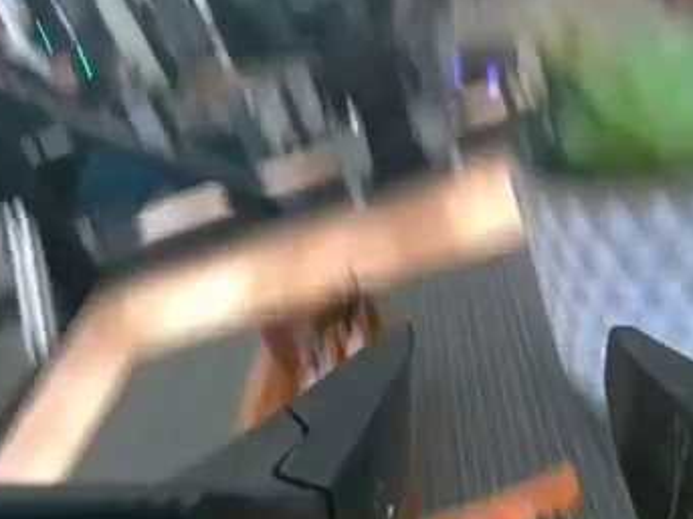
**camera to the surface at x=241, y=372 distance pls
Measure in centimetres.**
That's 49.7 centimetres.

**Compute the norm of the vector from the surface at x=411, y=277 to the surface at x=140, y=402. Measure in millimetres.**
My estimate is 221 millimetres.

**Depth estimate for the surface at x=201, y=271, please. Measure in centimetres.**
I'd say 70.4 centimetres.

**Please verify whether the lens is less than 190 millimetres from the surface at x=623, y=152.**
no

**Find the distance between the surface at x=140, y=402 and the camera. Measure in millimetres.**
The camera is 512 millimetres from the surface at x=140, y=402.

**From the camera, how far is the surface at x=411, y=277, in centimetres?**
Around 52.4 centimetres.

